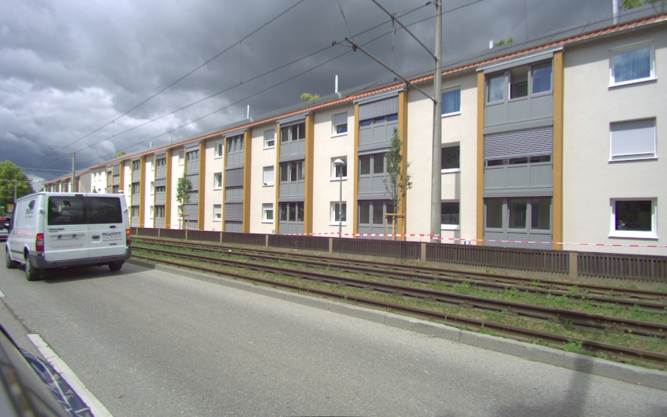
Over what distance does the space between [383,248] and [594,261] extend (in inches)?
233

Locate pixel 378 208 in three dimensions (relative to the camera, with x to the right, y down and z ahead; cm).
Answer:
(291, 8, 2025)

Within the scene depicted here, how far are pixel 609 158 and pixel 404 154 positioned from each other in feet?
26.8

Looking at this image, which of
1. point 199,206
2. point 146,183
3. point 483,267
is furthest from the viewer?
point 146,183

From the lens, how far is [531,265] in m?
9.26

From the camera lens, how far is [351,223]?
20105 millimetres

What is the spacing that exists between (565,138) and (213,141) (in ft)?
85.1

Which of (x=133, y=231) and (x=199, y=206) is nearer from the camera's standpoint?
(x=133, y=231)

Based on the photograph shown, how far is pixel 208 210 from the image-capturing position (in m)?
30.6

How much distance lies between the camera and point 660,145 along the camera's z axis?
1162 cm

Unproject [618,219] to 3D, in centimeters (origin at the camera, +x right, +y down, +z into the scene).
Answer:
(1047, 43, 1251)

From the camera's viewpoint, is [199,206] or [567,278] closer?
[567,278]

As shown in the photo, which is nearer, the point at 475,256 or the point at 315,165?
the point at 475,256

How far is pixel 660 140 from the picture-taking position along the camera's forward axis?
459 inches

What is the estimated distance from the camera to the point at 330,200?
69.4ft

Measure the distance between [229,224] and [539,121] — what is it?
21988 mm

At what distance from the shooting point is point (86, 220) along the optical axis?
8.22m

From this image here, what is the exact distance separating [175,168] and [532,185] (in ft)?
105

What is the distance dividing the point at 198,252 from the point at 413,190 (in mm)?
10623

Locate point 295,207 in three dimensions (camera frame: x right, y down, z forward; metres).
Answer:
(-2.12, 0.00, 22.60)

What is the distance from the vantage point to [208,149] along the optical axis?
30936 mm

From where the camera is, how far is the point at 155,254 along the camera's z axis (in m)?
15.1

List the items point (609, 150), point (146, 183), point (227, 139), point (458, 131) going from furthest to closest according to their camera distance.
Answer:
1. point (146, 183)
2. point (227, 139)
3. point (458, 131)
4. point (609, 150)
